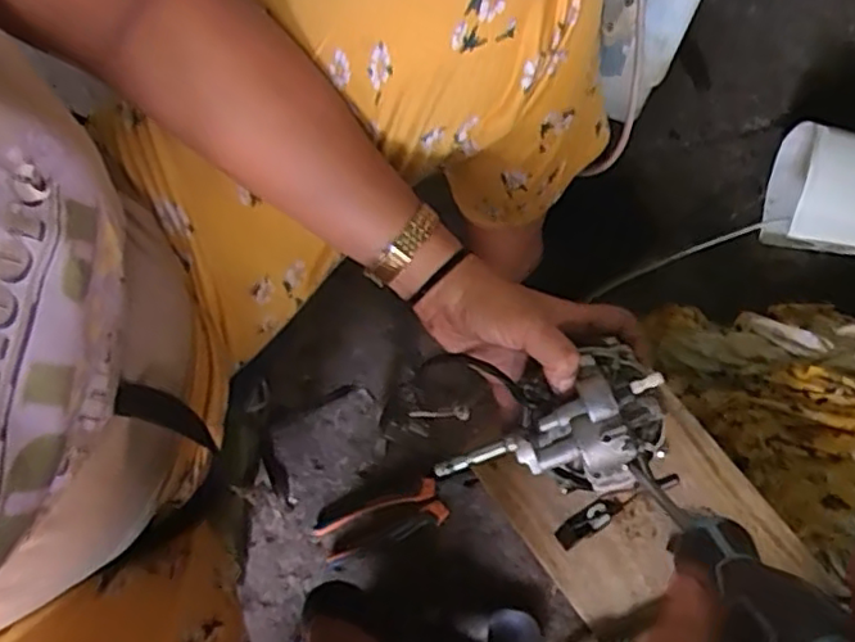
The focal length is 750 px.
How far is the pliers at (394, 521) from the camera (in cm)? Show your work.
Opposite edges: (330, 544), (477, 480)
Physical span across the line of sight: about 16.2 cm
Apparent span = sqrt((477 - 330)^2 + (544 - 480)^2) = 160 px
Distance = focal length * physical span / apparent span = 750 * 16.2 / 160 = 75.9 cm
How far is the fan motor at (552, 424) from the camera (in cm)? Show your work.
Opposite edges: (451, 458), (662, 457)
Physical span across the line of sight: about 12.2 cm
Apparent span = sqrt((662 - 451)^2 + (458 - 457)^2) = 211 px
Distance = focal length * physical span / apparent span = 750 * 12.2 / 211 = 43.4 cm
